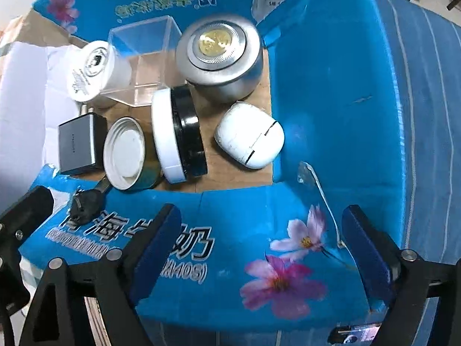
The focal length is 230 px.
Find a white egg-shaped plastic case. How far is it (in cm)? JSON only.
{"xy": [249, 140], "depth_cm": 17.8}
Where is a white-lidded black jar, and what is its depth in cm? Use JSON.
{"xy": [179, 133], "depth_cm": 14.0}
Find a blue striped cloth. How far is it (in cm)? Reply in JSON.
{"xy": [449, 99], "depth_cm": 21.5}
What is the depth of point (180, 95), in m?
0.146
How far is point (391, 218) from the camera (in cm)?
9.5
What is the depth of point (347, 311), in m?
0.087
